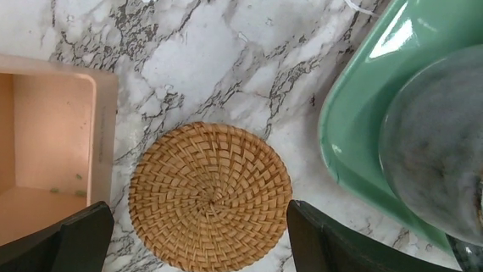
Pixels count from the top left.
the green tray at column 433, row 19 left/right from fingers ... right: 0.132 meters
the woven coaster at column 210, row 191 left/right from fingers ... right: 0.005 meters
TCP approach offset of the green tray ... 0.101 meters
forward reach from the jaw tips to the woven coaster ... 0.044 meters
